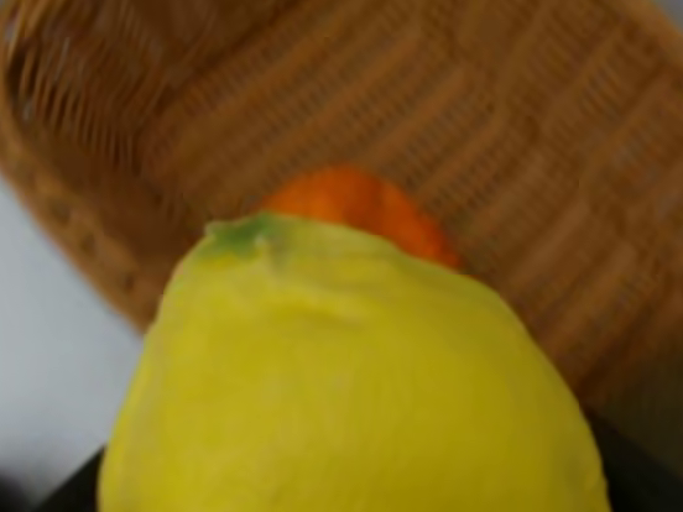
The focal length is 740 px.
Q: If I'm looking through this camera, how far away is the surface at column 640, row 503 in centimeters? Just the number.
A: 10.7
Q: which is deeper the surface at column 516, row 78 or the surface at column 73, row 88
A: surface at column 516, row 78
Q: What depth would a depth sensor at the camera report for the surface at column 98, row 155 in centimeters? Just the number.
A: 26.0
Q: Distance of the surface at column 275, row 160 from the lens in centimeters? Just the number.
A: 29.4
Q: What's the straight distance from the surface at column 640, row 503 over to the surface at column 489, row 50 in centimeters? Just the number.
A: 23.0
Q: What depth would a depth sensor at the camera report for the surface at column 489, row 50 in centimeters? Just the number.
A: 30.4
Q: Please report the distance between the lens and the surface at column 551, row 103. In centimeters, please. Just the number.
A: 29.9
